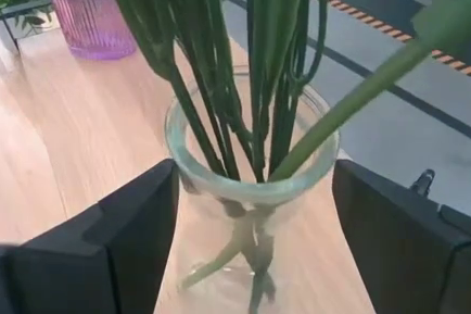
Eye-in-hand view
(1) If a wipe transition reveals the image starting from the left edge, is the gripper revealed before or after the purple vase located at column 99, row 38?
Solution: after
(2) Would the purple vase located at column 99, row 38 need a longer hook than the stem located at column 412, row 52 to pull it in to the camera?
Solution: yes
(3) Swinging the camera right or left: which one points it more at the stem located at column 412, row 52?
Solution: right
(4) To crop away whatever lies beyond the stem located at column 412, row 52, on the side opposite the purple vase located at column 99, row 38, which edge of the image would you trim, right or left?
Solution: right
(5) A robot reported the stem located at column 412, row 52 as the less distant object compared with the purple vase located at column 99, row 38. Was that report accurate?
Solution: yes
